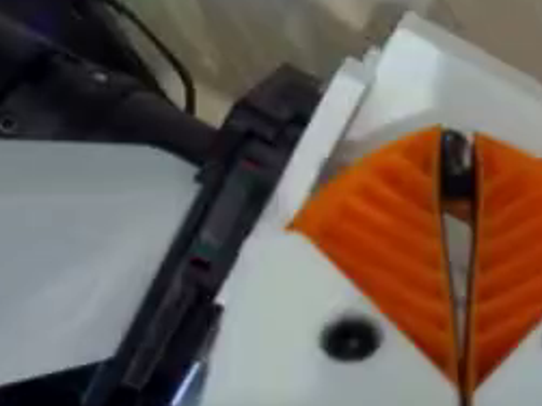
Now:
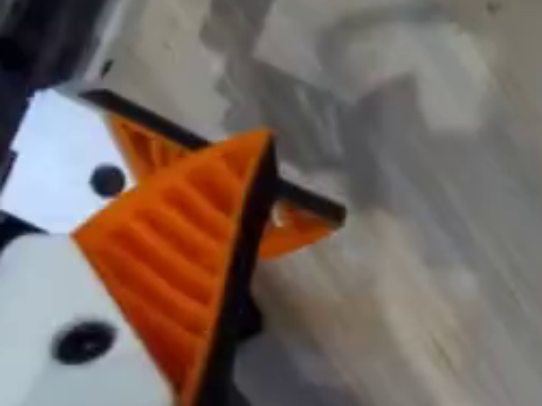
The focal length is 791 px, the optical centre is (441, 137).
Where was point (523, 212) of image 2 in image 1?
out of view
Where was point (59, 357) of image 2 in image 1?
on the gripper
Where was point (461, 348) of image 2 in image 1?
out of view
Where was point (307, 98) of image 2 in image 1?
hidden
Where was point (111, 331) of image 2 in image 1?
on the gripper
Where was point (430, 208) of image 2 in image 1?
hidden
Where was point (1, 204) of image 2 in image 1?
out of view
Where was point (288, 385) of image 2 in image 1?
out of view
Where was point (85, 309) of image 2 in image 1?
on the gripper
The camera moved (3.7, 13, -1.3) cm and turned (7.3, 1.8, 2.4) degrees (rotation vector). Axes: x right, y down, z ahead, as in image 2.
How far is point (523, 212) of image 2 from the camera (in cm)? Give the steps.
Same point in image 1: out of view, so can't triangulate
Depth ≈ 42.4 cm
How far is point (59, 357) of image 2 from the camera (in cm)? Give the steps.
Same point in image 1: it moves with the camera, so can't triangulate
Depth ≈ 11.3 cm
